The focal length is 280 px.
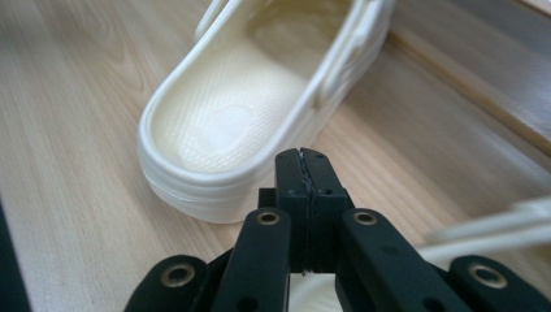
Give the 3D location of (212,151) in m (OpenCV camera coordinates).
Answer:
(-0.041, -0.003, 0.187)

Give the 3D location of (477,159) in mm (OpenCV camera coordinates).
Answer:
(153, 3, 212)

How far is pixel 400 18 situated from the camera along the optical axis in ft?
0.98

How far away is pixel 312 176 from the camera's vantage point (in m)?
0.09

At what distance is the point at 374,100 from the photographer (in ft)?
0.77

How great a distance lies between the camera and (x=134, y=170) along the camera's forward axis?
182 mm

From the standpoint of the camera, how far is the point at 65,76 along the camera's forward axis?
22.0 cm

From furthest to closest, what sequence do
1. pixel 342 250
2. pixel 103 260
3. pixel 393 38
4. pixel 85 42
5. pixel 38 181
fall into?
1. pixel 393 38
2. pixel 85 42
3. pixel 38 181
4. pixel 103 260
5. pixel 342 250

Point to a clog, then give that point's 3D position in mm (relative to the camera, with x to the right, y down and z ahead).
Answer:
(260, 111), at (-11, -33, 211)

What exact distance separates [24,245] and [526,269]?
290 mm

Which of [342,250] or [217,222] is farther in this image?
[217,222]

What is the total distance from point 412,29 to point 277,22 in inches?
5.72

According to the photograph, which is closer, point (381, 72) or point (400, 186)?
point (400, 186)

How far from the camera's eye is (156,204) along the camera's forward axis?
17.1 centimetres

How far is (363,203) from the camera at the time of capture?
7.22 inches

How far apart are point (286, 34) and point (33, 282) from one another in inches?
9.65

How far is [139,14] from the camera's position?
268 millimetres

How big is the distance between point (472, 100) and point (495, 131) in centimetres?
3.4
